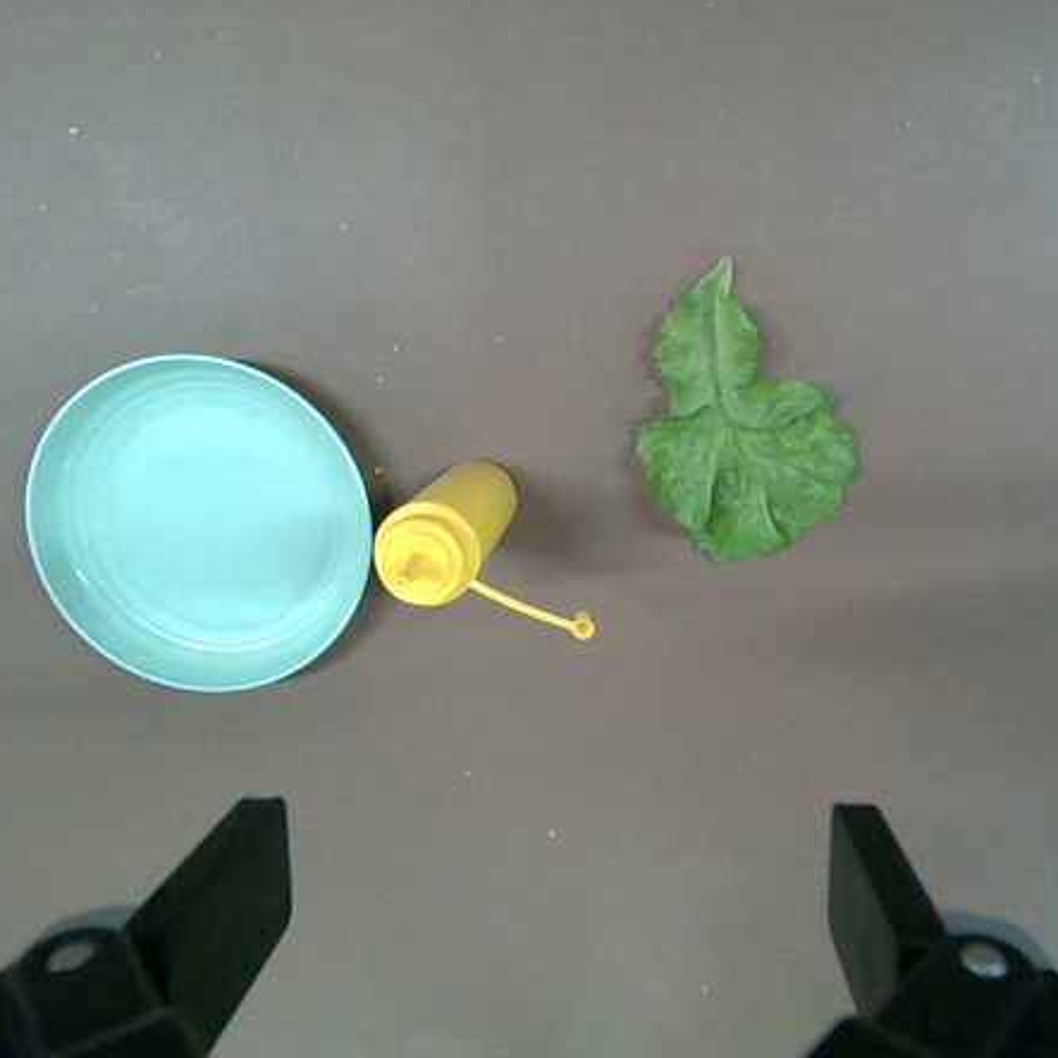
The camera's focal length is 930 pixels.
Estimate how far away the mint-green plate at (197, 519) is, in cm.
54.9
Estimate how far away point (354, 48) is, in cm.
50.1
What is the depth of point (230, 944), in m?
0.128
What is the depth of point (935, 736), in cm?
57.9
